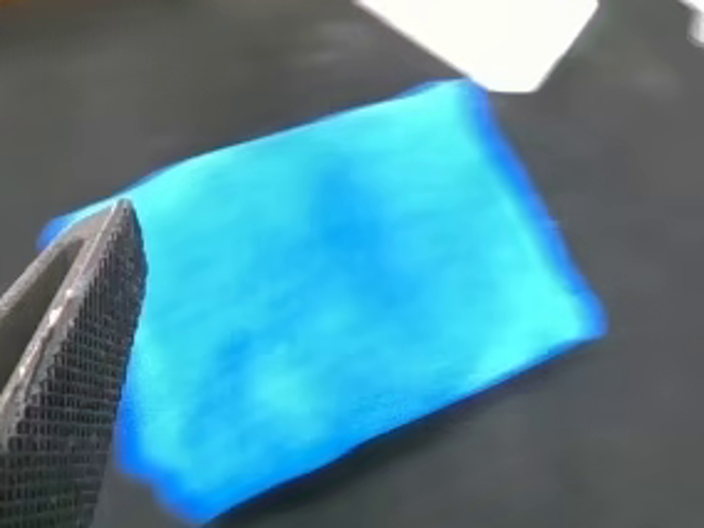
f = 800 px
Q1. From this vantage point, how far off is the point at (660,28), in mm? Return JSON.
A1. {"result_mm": 395}

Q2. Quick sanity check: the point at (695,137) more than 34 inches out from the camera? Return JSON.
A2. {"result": false}

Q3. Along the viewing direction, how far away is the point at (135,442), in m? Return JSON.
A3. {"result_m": 0.287}

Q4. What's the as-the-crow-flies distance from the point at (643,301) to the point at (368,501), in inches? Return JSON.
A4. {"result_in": 5.8}

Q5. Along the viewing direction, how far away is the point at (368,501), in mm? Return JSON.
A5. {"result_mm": 294}

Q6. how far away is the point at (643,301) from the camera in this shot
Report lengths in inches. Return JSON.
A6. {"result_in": 13.4}

